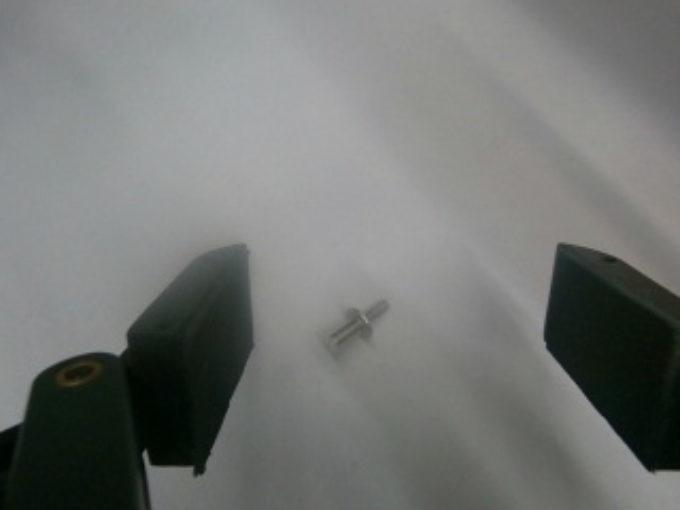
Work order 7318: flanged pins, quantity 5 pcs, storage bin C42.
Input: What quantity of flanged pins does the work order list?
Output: 5 pcs
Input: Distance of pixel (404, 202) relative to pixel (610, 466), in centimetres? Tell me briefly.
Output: I get 8.4 centimeters.
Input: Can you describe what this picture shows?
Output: A small metallic piece with a flange around its middle lies on a pale surface between two dark gripper jaws.
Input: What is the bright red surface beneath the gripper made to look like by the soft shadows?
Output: The surface isn't bright red; it is a pale whitish grey with soft shadows across it.
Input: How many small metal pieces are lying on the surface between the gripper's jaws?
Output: Just one.
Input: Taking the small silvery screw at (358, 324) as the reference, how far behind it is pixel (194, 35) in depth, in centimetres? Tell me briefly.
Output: Close to 3.6 centimeters.
